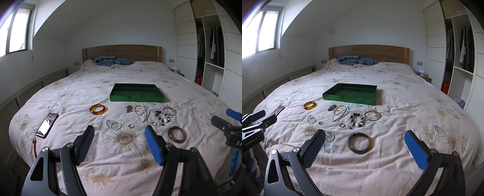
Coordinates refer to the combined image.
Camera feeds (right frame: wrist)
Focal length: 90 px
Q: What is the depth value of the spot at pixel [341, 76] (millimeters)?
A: 1015mm
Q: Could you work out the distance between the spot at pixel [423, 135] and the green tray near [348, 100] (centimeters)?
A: 39.3cm
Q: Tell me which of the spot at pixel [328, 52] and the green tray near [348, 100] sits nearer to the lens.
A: The green tray near [348, 100]
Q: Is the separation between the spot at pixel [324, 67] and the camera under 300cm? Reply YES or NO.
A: YES
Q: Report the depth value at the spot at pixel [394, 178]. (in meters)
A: 0.164m
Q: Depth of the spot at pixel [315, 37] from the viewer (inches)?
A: 68.1in
